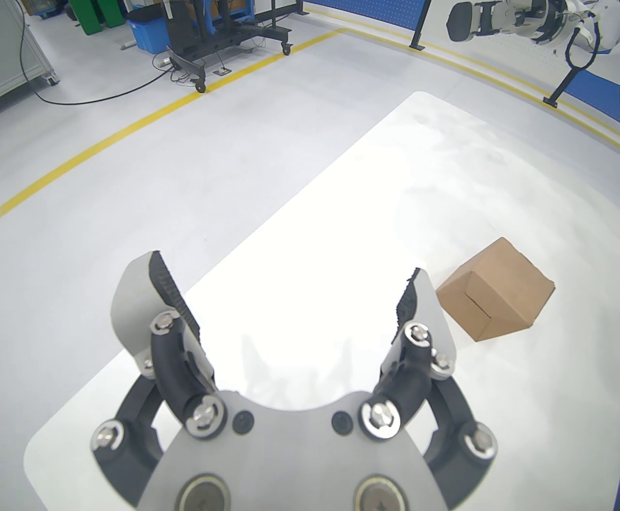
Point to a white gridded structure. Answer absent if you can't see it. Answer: absent
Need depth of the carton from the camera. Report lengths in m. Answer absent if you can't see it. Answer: 0.237 m
